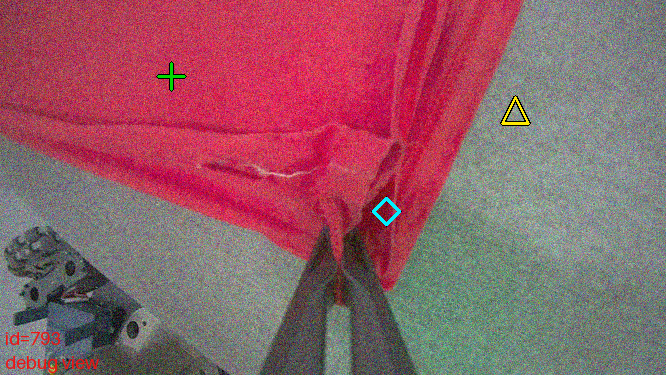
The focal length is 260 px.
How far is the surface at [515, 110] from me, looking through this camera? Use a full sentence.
The camera's distance to the surface at [515, 110] comes out to 9.4 centimeters.
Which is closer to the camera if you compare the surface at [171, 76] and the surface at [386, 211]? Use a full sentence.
Of the surface at [171, 76] and the surface at [386, 211], the lower depth value goes to the surface at [386, 211].
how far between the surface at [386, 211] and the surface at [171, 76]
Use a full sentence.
Taking depth into account, the surface at [386, 211] and the surface at [171, 76] are 11.8 centimeters apart.
